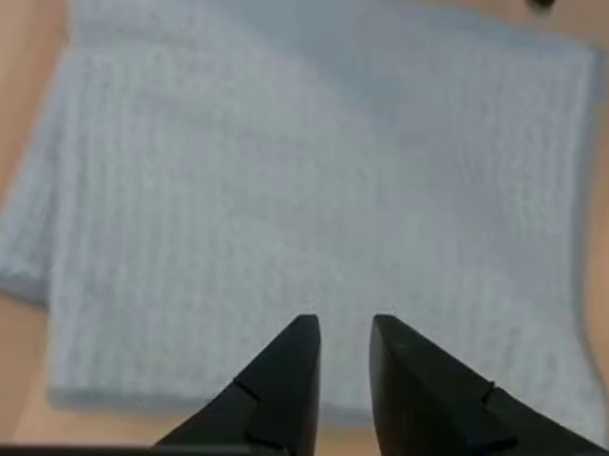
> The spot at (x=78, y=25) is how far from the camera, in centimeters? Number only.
22.1
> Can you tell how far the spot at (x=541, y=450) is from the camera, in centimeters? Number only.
5.7
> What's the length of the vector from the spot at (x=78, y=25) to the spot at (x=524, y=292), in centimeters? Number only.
20.8
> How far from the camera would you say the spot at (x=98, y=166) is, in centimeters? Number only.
20.9
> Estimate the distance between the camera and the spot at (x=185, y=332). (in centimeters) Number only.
19.6
